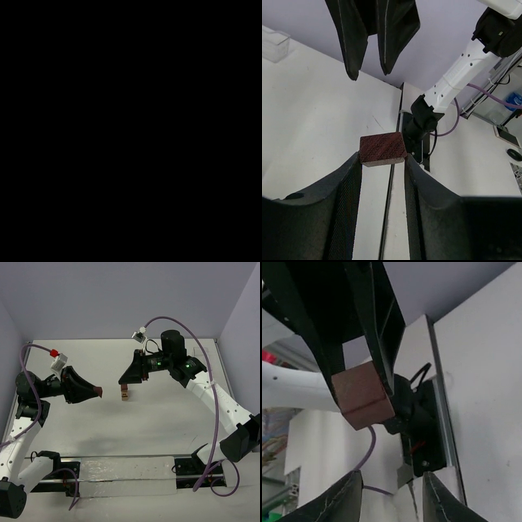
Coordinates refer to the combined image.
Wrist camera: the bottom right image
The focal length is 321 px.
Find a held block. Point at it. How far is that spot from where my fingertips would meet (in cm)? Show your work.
Where the fingertips would meet: pixel (391, 476), depth ~ 14.9 cm
Held block: pixel (363, 397), depth ~ 20.0 cm
Ahead = object depth - fingertip depth = 20.0 - 14.9 = 5.1 cm
Right of the fingertips ~ -1.9 cm
Down from the fingertips ~ -4.3 cm
Straight-line distance = sqrt(ahead**2 + right**2 + down**2) = sqrt(5.1**2 + (-1.9)**2 + (-4.3)**2) = 6.9 cm
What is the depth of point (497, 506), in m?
0.48
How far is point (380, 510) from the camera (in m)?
0.66
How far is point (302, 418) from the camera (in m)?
1.07
